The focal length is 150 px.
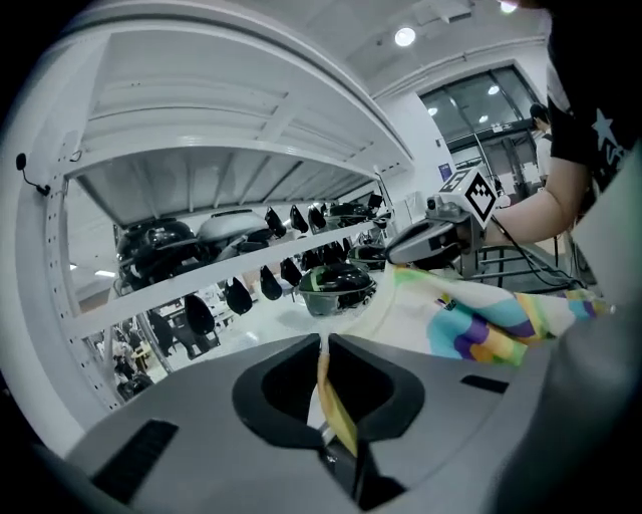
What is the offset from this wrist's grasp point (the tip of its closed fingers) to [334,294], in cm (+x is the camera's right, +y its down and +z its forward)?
(6.6, 14.6, 67.6)

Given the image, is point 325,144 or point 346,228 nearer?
point 346,228

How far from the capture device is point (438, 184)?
10.450ft

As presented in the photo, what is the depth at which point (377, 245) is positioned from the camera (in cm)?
135.0

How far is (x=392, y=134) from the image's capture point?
222.9cm

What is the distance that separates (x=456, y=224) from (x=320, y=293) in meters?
0.706

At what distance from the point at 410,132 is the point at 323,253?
463.5 cm

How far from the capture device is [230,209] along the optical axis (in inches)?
38.05

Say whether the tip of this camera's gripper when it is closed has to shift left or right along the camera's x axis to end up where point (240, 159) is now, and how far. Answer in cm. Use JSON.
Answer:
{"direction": "left", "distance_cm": 34.0}

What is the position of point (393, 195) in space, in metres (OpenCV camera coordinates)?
(2.139, -1.812, 4.007)

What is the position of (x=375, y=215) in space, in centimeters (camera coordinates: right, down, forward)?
(44.0, -33.4, 114.9)

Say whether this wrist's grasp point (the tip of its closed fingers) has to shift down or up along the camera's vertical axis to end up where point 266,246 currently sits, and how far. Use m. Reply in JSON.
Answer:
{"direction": "up", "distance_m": 0.094}

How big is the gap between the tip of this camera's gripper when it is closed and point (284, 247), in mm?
429

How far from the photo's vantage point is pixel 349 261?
56.57 inches

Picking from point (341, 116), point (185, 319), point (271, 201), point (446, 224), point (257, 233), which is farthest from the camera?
point (341, 116)

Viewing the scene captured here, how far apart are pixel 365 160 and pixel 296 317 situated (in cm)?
348.0

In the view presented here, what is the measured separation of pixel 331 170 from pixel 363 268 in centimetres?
85.0

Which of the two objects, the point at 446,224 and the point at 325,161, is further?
the point at 325,161

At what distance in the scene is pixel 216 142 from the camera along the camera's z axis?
380 millimetres

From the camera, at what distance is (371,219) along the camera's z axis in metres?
1.095

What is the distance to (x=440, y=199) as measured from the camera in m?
0.191

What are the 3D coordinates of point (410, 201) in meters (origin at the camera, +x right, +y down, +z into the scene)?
(2.465, -1.529, 3.656)

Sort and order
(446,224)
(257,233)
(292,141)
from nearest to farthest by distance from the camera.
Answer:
(446,224), (257,233), (292,141)

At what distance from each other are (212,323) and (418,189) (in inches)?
193.36

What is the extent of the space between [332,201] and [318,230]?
1.759 ft

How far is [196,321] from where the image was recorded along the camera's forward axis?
717mm

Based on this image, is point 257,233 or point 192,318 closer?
point 257,233
